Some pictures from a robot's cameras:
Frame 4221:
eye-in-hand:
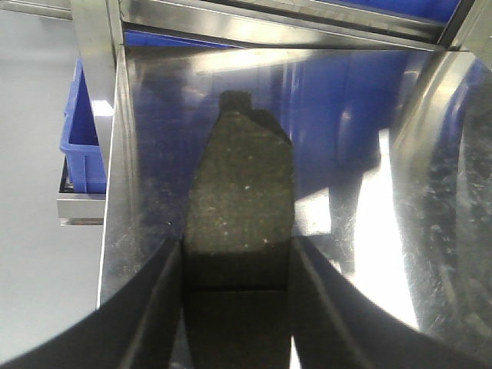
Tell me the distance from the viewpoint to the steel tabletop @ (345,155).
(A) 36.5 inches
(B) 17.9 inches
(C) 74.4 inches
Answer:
B
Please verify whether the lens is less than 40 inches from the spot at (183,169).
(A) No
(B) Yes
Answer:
B
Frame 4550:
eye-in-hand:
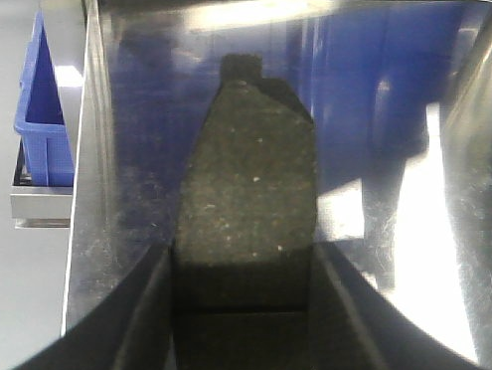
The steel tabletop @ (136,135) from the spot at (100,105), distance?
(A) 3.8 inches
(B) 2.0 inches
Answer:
B
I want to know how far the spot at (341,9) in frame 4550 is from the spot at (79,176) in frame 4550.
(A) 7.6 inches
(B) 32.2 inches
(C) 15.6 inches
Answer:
C
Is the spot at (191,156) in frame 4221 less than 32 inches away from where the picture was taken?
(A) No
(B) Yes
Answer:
B
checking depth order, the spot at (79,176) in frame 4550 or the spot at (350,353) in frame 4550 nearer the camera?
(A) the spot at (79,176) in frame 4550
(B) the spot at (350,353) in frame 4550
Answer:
B
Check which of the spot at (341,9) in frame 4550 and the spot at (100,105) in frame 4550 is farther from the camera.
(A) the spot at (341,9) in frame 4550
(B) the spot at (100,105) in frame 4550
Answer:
A
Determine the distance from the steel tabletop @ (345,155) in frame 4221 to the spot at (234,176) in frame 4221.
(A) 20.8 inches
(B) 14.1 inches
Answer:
B
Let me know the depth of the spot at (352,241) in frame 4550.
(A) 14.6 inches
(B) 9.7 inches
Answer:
A
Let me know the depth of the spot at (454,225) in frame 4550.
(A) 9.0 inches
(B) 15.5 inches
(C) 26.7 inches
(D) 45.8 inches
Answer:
B
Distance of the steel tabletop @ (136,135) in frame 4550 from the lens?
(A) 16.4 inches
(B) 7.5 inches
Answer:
A
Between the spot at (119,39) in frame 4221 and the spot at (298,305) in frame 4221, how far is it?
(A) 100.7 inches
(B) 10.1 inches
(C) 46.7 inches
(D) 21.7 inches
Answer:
D
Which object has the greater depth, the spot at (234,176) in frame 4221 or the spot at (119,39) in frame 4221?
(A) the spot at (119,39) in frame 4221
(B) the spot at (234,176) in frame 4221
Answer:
A
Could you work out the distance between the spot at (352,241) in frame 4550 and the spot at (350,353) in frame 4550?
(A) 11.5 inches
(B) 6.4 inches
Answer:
A
